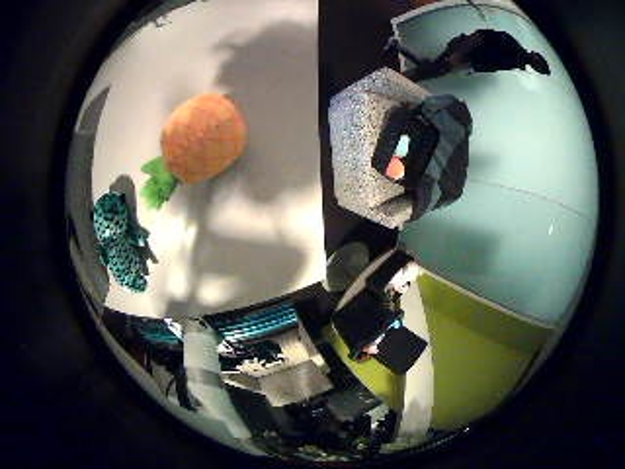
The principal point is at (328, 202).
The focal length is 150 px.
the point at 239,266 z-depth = 0.21 m
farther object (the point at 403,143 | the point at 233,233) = the point at 403,143
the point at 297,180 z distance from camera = 0.24 m
